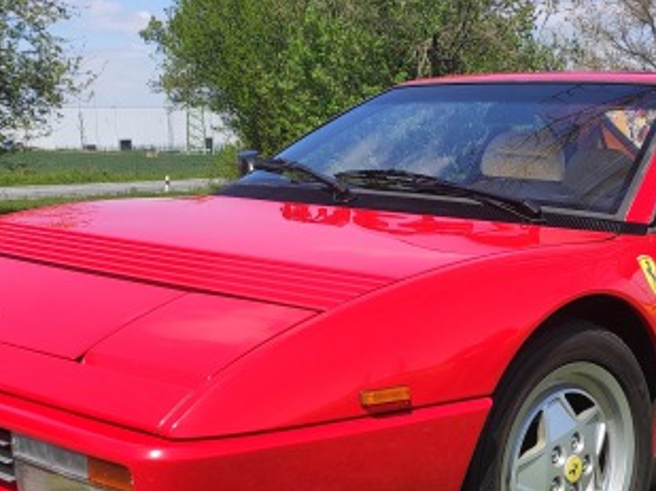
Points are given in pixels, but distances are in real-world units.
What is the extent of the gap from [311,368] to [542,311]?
2.10 ft

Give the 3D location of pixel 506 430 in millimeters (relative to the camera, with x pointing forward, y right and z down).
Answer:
(2445, 406, 420)

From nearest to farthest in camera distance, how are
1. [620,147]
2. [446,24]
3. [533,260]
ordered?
[533,260] → [620,147] → [446,24]

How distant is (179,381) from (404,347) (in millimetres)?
470

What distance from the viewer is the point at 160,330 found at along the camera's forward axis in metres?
2.25

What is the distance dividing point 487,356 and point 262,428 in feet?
1.87

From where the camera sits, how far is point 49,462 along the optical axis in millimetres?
2145

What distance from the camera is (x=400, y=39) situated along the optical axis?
55.6 ft

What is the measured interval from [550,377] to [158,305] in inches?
36.8

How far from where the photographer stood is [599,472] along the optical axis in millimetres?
2801

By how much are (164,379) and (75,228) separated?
1.16 m

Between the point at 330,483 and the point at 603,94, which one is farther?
the point at 603,94

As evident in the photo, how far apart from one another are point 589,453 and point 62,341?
1.34m

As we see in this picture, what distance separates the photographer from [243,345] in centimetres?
213

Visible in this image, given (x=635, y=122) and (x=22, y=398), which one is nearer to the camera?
(x=22, y=398)

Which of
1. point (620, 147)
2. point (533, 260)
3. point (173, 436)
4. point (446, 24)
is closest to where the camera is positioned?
point (173, 436)

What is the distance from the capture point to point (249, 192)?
3.52 meters

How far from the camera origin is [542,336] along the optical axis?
2557 millimetres

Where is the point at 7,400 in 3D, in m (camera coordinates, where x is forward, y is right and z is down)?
(2.26, -0.65, 0.32)

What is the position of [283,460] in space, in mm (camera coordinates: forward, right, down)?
(2089, -84, 412)

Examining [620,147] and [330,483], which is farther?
[620,147]

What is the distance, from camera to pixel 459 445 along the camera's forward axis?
91.5 inches

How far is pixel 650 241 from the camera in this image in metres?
2.91
